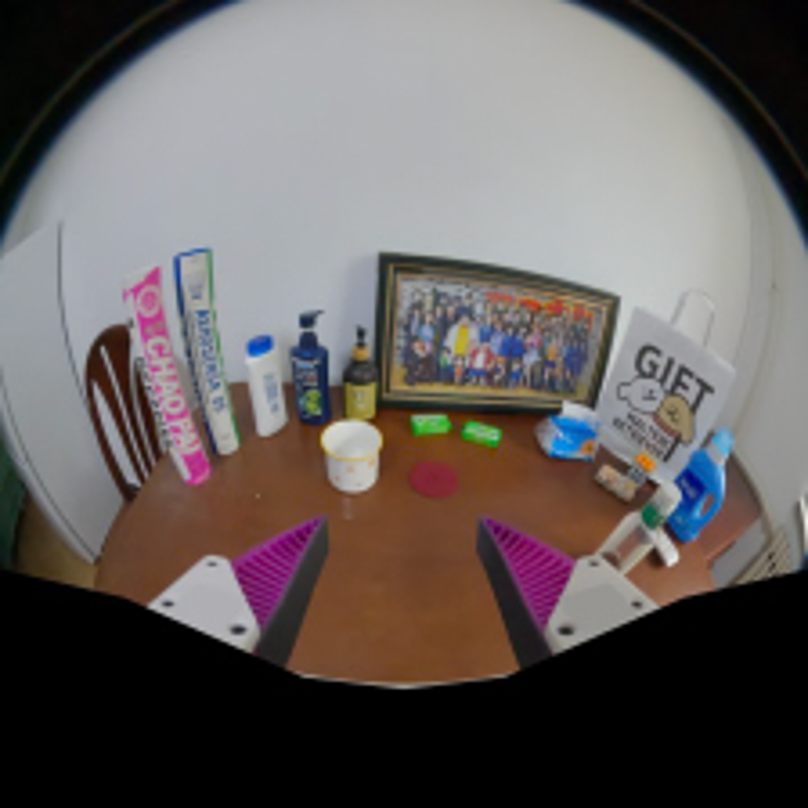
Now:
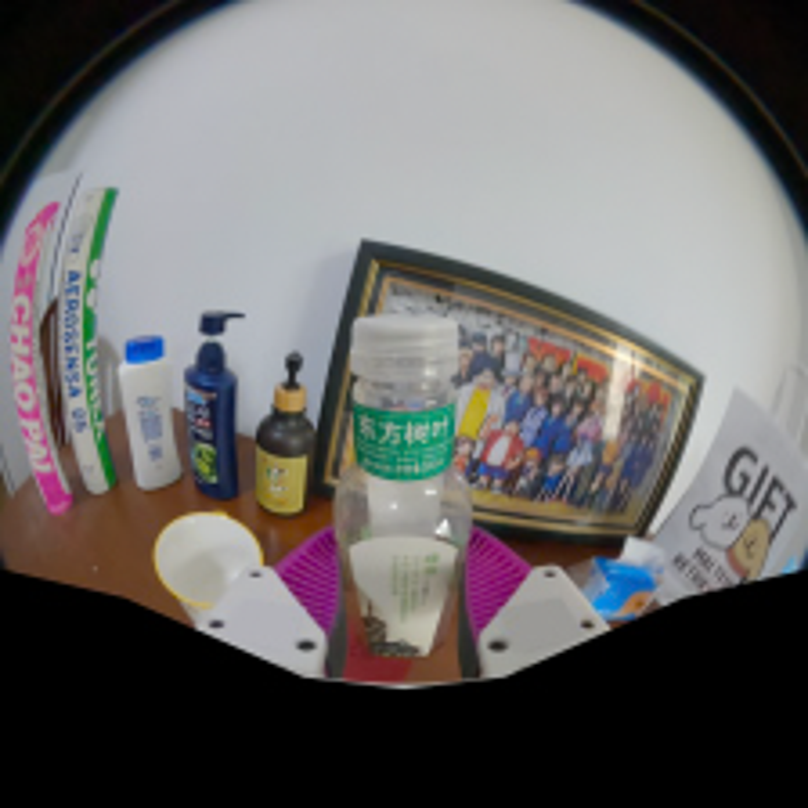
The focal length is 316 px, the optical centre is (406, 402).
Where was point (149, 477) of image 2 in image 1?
[269, 427]
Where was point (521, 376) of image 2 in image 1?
[485, 315]
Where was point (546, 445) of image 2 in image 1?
[507, 353]
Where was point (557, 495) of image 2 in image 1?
[522, 383]
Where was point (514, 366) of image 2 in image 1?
[479, 310]
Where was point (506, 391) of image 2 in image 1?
[478, 325]
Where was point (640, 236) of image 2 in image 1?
[561, 206]
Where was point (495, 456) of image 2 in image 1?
[478, 363]
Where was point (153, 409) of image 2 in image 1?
[272, 380]
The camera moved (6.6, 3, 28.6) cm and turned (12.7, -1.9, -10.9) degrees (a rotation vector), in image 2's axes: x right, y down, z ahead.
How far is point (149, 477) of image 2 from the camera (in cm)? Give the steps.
Match in image 1: (269, 427)
Lens distortion: too large to triangulate
Depth: about 30.1 cm
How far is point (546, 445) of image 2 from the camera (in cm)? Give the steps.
Match in image 1: (507, 353)
Lens distortion: too large to triangulate
Depth: about 40.1 cm
